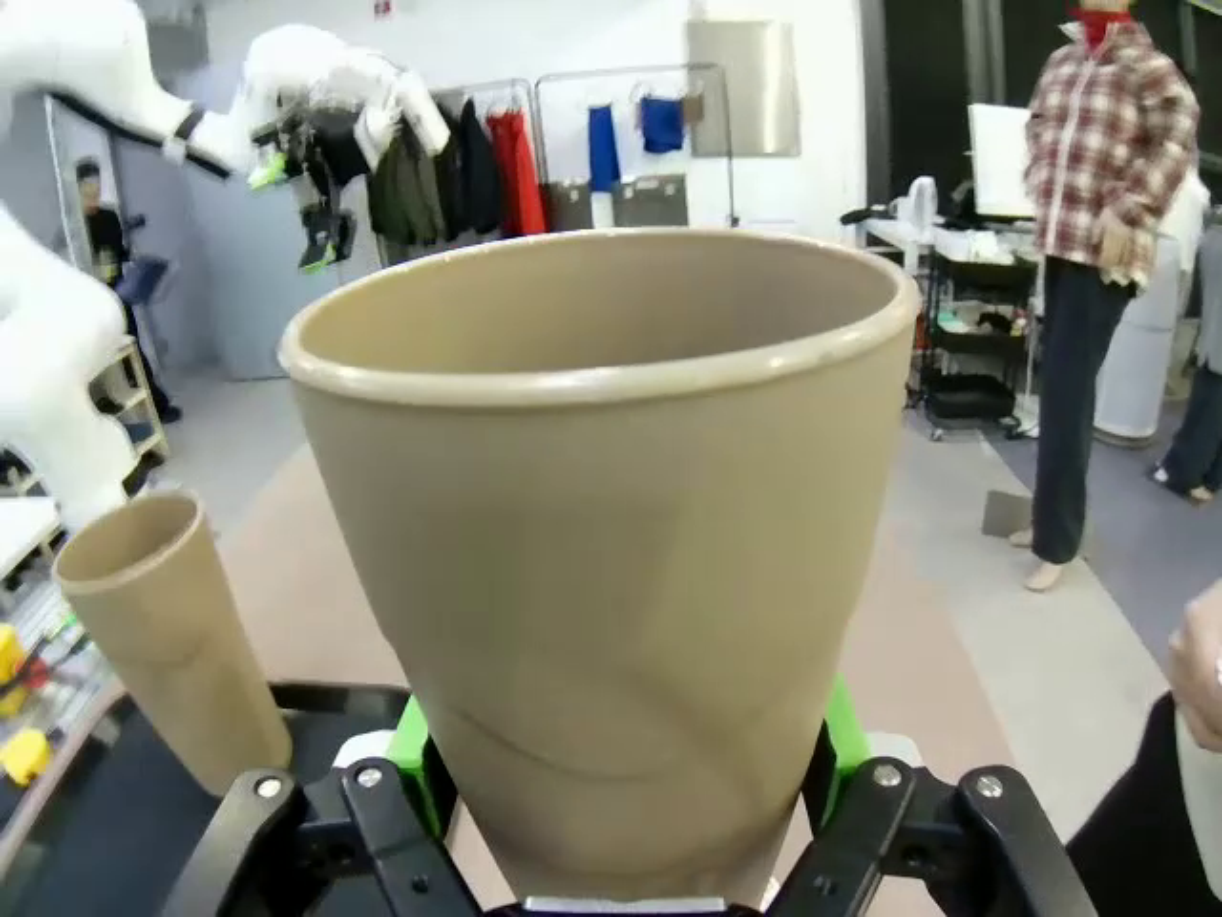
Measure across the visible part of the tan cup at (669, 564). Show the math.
Physical span ≈ 6.1 cm
Endpoints: (354, 560), (864, 568)
Apparent span = √((864 - 354)² + (568 - 560)²) = 510 px
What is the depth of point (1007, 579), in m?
1.71
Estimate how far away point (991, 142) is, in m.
2.02
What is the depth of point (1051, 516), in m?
1.57
